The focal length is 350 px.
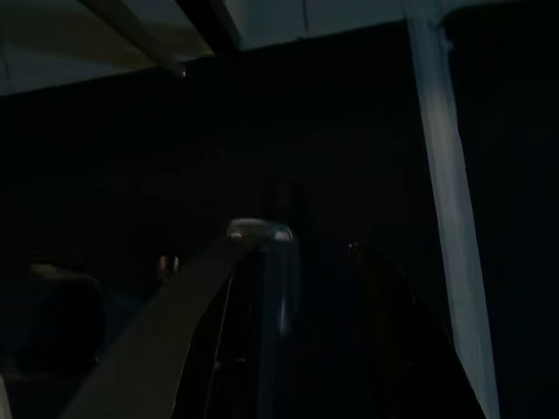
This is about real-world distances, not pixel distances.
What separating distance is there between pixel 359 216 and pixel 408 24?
0.353 metres

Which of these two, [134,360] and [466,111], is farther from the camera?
[466,111]

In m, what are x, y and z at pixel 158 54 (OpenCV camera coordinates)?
(-0.203, -0.251, 0.588)

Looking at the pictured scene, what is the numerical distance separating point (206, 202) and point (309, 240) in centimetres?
20.7

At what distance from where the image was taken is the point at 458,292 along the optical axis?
627mm

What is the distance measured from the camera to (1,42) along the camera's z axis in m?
0.710

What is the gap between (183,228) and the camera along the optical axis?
0.673 metres

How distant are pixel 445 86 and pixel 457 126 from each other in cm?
7.3

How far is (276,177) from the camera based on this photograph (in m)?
0.654

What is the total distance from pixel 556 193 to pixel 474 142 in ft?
0.536

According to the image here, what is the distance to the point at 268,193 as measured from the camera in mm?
657

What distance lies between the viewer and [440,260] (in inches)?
24.77

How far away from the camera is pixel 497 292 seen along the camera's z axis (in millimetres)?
621

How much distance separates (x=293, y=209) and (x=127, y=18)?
39.9 cm

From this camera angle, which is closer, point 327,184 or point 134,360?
point 134,360

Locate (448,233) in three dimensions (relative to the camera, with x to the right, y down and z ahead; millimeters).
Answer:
(301, 53, 626)

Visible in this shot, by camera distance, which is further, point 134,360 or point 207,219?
point 207,219

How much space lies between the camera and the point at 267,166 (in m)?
0.656

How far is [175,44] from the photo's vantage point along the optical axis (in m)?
0.664

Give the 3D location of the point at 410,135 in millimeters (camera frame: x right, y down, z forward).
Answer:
(233, -122, 629)

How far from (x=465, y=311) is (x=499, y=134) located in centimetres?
31.8
